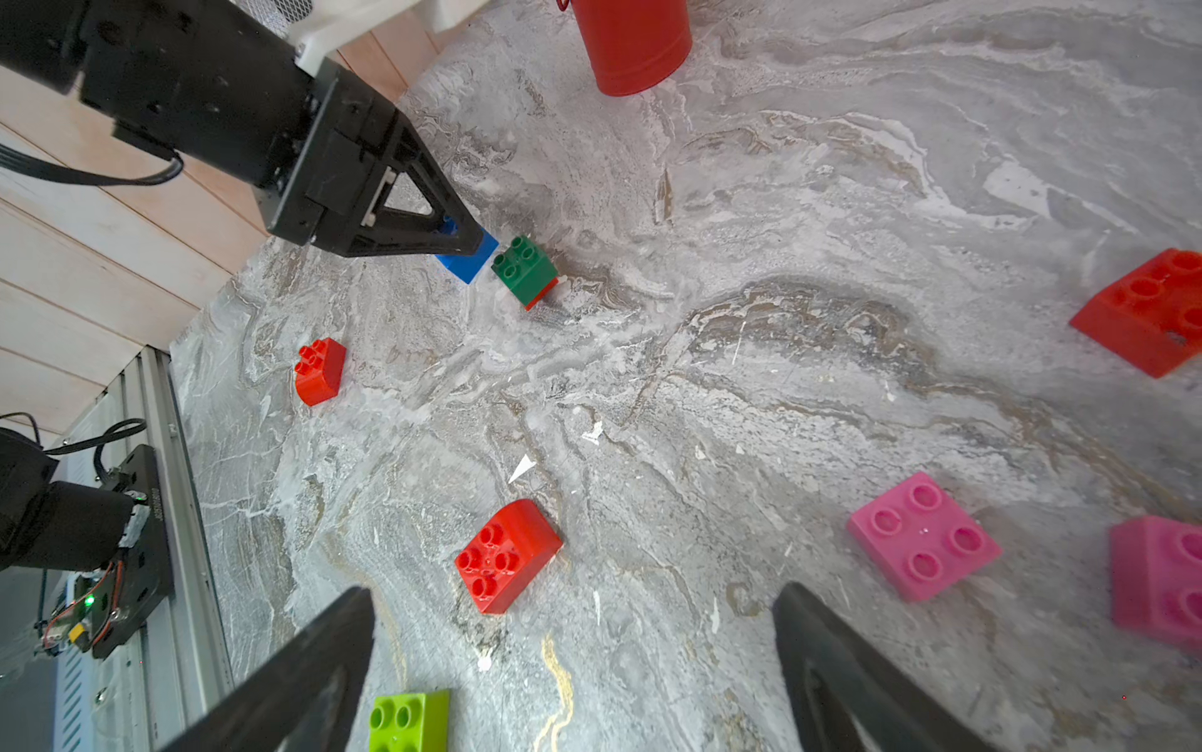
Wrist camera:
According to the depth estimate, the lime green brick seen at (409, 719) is 197 mm from the camera.
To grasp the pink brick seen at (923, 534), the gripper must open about 35 mm.
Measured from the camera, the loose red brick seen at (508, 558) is 212 mm away.
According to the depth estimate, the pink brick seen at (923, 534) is 154 mm from the camera.
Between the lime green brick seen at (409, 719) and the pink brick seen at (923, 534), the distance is 232 mm.
